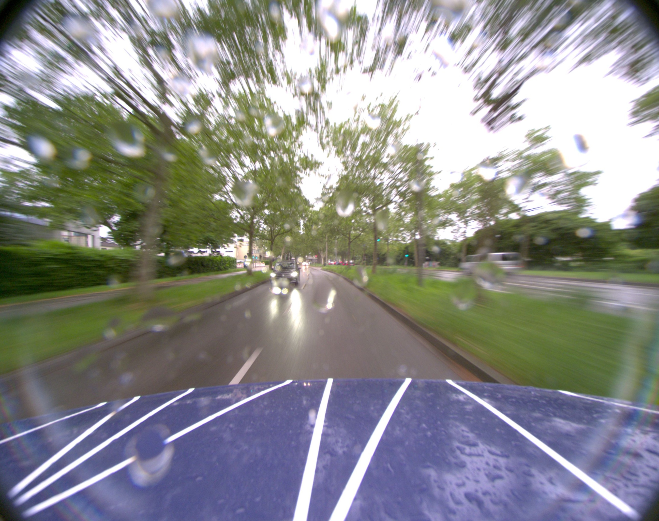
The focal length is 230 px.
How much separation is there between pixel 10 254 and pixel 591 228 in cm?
4260

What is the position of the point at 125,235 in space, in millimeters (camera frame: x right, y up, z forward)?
(-18583, 2517, 20942)

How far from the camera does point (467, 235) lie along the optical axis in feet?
99.6

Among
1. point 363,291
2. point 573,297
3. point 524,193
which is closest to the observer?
point 573,297

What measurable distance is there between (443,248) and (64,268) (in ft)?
163

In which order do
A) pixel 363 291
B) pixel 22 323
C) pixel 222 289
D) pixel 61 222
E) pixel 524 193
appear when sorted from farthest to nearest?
1. pixel 524 193
2. pixel 61 222
3. pixel 222 289
4. pixel 363 291
5. pixel 22 323

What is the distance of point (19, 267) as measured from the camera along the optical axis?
1174 centimetres

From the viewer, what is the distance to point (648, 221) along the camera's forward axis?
16.5m

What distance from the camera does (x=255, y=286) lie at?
14.4 m

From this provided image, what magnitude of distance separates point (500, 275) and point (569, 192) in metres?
7.63

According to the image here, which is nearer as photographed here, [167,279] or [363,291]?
[363,291]

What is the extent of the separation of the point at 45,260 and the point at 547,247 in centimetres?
4039

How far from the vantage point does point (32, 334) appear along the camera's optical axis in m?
5.04

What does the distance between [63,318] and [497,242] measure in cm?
3830

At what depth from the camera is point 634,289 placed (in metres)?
10.3

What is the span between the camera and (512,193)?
22.8 m

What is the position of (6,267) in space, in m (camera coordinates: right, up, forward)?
(-15.55, -0.21, 11.09)

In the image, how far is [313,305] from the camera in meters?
8.43

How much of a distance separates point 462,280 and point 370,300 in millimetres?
5371

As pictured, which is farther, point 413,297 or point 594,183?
point 594,183

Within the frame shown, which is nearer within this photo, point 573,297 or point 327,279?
point 573,297

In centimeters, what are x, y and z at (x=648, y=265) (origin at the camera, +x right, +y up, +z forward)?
(2775, -20, 2021)

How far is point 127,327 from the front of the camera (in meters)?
5.61
